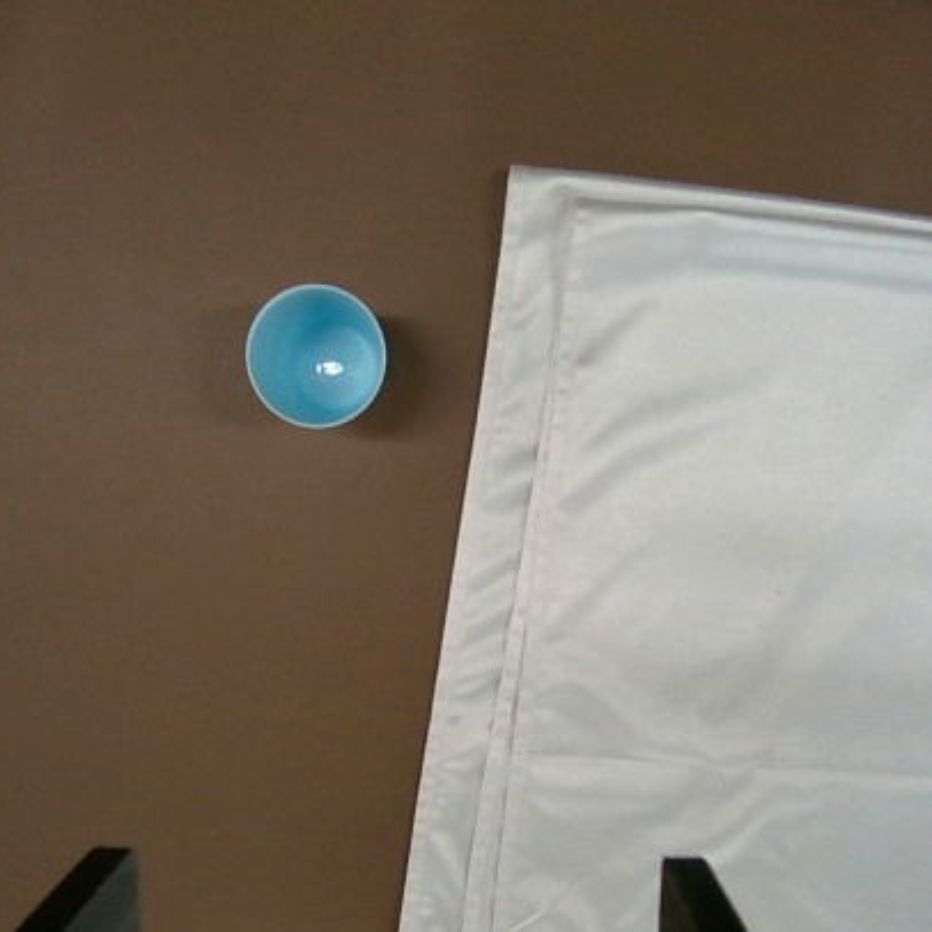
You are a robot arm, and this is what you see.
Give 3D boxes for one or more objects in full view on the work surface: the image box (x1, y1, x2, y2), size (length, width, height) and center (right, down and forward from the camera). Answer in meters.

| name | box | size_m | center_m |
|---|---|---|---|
| blue cup | [246, 285, 386, 429] | [0.075, 0.075, 0.059] | [-0.088, -0.063, 0.543] |

